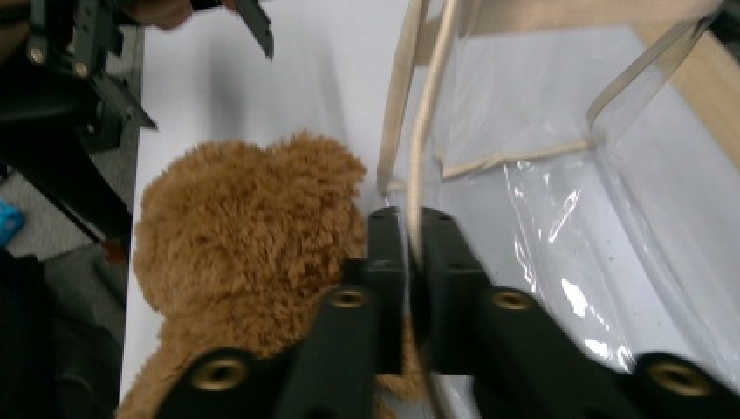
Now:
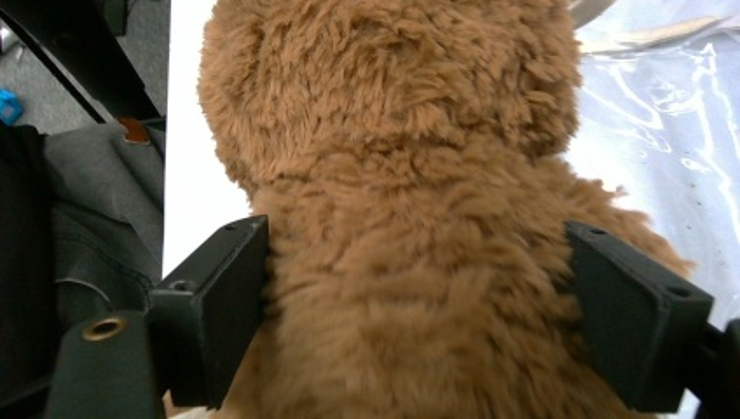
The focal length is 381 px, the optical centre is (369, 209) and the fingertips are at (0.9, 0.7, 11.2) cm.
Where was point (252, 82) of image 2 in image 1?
[154, 265]
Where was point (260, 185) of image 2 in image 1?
[167, 316]
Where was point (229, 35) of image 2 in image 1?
[144, 237]
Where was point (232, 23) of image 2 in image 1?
[146, 231]
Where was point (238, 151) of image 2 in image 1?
[153, 297]
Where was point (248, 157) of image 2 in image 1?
[158, 301]
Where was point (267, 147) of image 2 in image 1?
[166, 297]
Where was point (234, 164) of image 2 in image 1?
[155, 300]
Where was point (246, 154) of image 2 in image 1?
[157, 299]
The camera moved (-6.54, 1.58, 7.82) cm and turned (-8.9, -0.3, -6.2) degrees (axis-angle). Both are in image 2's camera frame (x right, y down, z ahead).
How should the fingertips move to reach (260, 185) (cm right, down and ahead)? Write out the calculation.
Match in image 1: (167, 316)
Lens distortion: small
Corrected for the turn = (167, 316) rotated by (8.9, 0.3, 6.2) degrees = (168, 233)
Disparity in x = 168 - 260 = -92 px
Pixels from centre = 168 - 369 = -201 px
Depth = (focal length · move right - pixels from centre · move ahead) / disparity = (381 · (-6.54) - (-201) · 7.82) / (-92) = (-2491.74 - (-1571.82)) / (-92) = -919.92 / (-92) = 10.0 cm
Right of the camera = (x - centre x) · depth / focal length = (260 - 369) · 10.0 / 381 = -2.9 cm
Down from the camera = (y - centre y) · depth / focal length = (185 - 209) · 10.0 / 381 = -0.6 cm
Offset = (right, down, depth) - fingertips = (-2.9, -0.6, 10.0) - (0.9, 0.7, 11.2) = (-3.8, -1.3, -1.2) cm
If I closed now, would that point be between the fingertips? maybe
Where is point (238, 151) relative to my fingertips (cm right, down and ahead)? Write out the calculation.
Match in image 1: (153, 297)
Lens distortion: small
Corrected for the turn = (153, 297) rotated by (8.9, 0.3, 6.2) degrees = (155, 213)
Disparity in x = 155 - 238 = -83 px
Pixels from centre = 155 - 369 = -214 px
Depth = (focal length · move right - pixels from centre · move ahead) / disparity = (381 · (-6.54) - (-214) · 7.82) / (-83) = (-2491.74 - (-1673.48)) / (-83) = -818.26 / (-83) = 9.9 cm
Right of the camera = (x - centre x) · depth / focal length = (238 - 369) · 9.9 / 381 = -3.4 cm
Down from the camera = (y - centre y) · depth / focal length = (151 - 209) · 9.9 / 381 = -1.5 cm
Offset = (right, down, depth) - fingertips = (-3.4, -1.5, 9.9) - (0.9, 0.7, 11.2) = (-4.3, -2.2, -1.3) cm
If I closed now, would that point be between the fingertips? no
